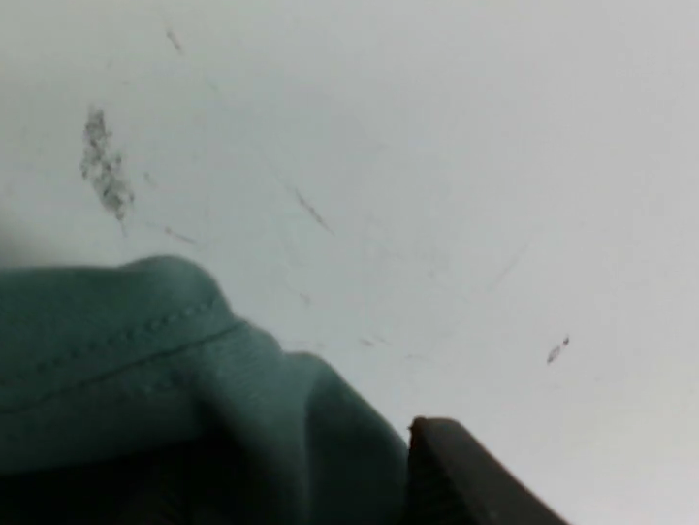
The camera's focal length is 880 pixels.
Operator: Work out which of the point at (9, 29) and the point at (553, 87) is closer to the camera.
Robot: The point at (9, 29)
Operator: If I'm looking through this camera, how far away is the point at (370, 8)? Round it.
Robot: Approx. 17 cm
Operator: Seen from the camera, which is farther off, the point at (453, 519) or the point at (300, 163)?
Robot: The point at (300, 163)
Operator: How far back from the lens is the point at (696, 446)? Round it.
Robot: Approx. 17 cm
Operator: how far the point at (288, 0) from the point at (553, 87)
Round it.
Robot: Approx. 6 cm
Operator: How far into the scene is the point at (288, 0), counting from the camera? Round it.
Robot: Approx. 17 cm
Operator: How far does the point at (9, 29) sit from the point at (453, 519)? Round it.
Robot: Approx. 12 cm
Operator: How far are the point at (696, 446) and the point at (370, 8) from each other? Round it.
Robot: Approx. 10 cm
